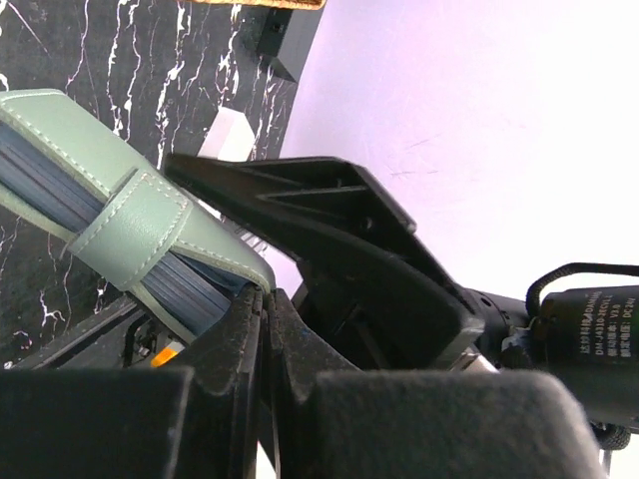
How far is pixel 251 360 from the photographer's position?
0.081 meters

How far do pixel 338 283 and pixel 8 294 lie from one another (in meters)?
0.223

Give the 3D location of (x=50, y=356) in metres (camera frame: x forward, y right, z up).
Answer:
(0.311, -0.208, -0.091)

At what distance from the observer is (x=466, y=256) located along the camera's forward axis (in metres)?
0.694

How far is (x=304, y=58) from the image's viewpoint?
0.539 meters

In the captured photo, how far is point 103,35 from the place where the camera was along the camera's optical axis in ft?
0.810

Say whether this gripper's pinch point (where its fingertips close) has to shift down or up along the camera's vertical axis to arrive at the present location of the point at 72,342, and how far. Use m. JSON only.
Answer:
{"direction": "down", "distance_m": 0.066}

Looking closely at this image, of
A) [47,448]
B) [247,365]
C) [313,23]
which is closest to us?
[47,448]

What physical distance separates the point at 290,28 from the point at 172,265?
39.8 cm

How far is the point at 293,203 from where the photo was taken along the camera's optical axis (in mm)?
172

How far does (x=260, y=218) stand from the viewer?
15.5cm

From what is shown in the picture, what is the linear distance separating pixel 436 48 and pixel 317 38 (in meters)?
0.170

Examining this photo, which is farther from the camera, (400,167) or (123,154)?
(400,167)

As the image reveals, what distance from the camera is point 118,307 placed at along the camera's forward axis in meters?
0.382

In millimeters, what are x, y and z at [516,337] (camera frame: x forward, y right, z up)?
(201, 87, -44)

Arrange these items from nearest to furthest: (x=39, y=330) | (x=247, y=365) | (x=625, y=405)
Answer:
(x=247, y=365), (x=625, y=405), (x=39, y=330)

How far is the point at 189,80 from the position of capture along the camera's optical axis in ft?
1.165

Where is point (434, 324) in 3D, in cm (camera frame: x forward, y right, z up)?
(13.2, 3.4, -2.5)

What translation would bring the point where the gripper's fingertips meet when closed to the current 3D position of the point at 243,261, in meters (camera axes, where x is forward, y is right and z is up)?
(-0.006, -0.006, 0.012)

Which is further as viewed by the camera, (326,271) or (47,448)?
(326,271)

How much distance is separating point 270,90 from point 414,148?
0.240 metres

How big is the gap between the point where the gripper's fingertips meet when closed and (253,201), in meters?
0.036

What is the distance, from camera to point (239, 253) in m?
0.145

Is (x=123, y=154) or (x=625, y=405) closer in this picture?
(x=123, y=154)

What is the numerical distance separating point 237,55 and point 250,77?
48 millimetres

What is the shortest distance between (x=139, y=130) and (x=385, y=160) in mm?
432

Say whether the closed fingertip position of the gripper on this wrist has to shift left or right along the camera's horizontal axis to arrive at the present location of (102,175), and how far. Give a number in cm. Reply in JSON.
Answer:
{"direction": "left", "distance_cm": 4.9}
